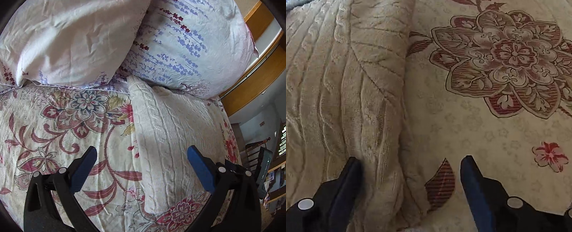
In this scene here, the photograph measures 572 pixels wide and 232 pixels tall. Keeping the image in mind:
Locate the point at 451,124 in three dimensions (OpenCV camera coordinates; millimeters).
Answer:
(16, 6, 151)

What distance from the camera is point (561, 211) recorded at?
0.113m

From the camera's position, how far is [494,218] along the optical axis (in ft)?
0.228

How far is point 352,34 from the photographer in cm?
12.7

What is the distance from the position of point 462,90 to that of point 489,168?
0.063 metres

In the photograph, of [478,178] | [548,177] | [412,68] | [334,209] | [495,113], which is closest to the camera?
[334,209]

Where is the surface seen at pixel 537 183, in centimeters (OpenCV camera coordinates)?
(7.1, 4.4, 12.4)

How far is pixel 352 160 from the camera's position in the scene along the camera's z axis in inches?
3.91

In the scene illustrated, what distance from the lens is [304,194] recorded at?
100mm

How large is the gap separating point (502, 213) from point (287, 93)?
0.129 meters

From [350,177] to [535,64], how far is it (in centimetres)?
16.5

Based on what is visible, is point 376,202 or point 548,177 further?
point 548,177

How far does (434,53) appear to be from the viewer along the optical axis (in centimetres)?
18.2

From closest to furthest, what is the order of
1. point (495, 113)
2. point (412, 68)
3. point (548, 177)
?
point (548, 177)
point (495, 113)
point (412, 68)

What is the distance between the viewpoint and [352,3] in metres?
0.146

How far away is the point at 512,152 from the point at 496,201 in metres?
0.066

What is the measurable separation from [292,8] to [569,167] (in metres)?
0.348

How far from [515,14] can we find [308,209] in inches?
9.37

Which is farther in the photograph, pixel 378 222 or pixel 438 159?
pixel 438 159

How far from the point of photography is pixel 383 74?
11.3 centimetres

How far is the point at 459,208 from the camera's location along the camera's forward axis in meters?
0.123

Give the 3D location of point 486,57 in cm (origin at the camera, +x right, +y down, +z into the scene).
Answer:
(5.0, -5.0, 17.9)

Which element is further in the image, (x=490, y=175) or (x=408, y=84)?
(x=408, y=84)
